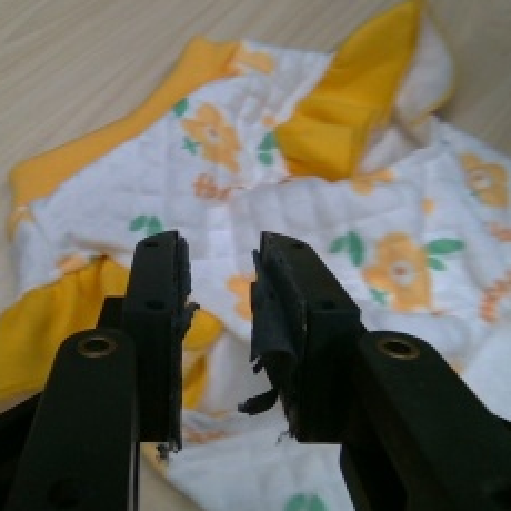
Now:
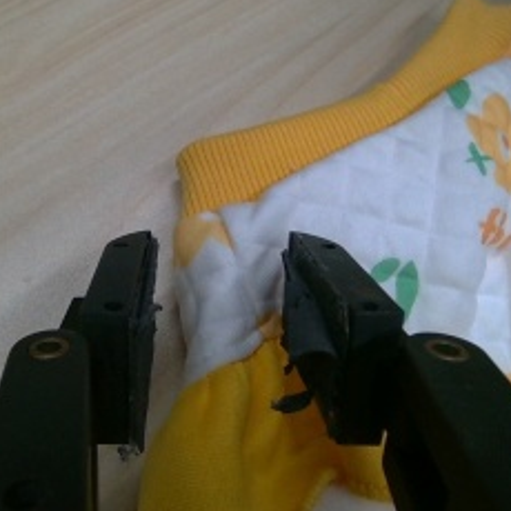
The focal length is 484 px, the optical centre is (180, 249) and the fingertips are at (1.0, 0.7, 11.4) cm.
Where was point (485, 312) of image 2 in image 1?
[215, 241]
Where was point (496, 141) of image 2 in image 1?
[204, 132]
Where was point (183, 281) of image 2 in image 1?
[12, 250]
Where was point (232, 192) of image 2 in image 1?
[37, 191]
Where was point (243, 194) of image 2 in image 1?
[43, 191]
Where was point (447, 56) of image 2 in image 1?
[179, 83]
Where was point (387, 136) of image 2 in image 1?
[132, 141]
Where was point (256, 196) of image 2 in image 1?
[50, 192]
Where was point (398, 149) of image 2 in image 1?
[140, 148]
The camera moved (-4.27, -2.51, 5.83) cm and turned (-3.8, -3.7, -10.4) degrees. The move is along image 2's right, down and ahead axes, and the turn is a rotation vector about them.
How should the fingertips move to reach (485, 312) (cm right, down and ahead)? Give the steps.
Same point in image 1: (215, 241)
Lens distortion: small
Without the rotation = (215, 241) rotated by (3.8, 3.7, 10.4) degrees = (250, 218)
Disparity in x = 250 - 485 = -235 px
Pixels from centre = 250 - 180 = 70 px
Depth = (focal length · move right - pixels from centre · move ahead) / disparity = (484 · (-4.27) - 70 · 5.83) / (-235) = (-2066.68 - 408.1) / (-235) = -2474.78 / (-235) = 10.5 cm
Right of the camera = (x - centre x) · depth / focal length = (485 - 180) · 10.5 / 484 = 6.6 cm
Down from the camera = (y - centre y) · depth / focal length = (312 - 249) · 10.5 / 484 = 1.4 cm
Offset = (right, down, depth) - fingertips = (6.6, 1.4, 10.5) - (1.0, 0.7, 11.4) = (5.6, 0.7, -0.9) cm
Between the fingers? no
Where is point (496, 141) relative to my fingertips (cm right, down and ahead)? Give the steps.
Same point in image 1: (204, 132)
Lens distortion: small
Without the rotation = (204, 132) rotated by (3.8, 3.7, 10.4) degrees = (260, 106)
Disparity in x = 260 - 496 = -236 px
Pixels from centre = 260 - 180 = 80 px
Depth = (focal length · move right - pixels from centre · move ahead) / disparity = (484 · (-4.27) - 80 · 5.83) / (-236) = (-2066.68 - 466.4) / (-236) = -2533.08 / (-236) = 10.7 cm
Right of the camera = (x - centre x) · depth / focal length = (496 - 180) · 10.7 / 484 = 7.0 cm
Down from the camera = (y - centre y) · depth / focal length = (141 - 249) · 10.7 / 484 = -2.4 cm
Offset = (right, down, depth) - fingertips = (7.0, -2.4, 10.7) - (1.0, 0.7, 11.4) = (6.0, -3.1, -0.7) cm
Between the fingers? no
